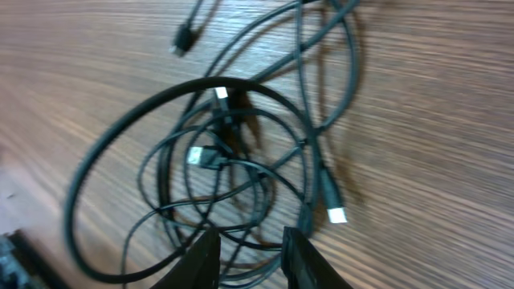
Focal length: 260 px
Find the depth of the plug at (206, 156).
Its depth is about 17.1 cm.
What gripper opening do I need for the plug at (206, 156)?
Around 1.5 cm, I'd say.
